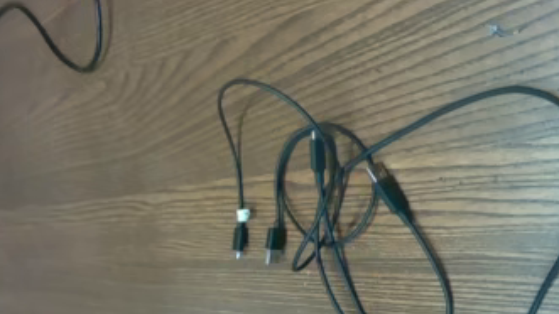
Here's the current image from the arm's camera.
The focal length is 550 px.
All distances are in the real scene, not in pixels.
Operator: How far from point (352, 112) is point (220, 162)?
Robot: Around 152 millimetres.
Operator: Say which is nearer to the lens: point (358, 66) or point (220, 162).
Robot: Point (358, 66) is closer.
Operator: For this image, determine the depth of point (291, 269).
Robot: The camera is 465 millimetres from point (291, 269).
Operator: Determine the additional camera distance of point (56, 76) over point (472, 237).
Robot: The gap is 326 millimetres.
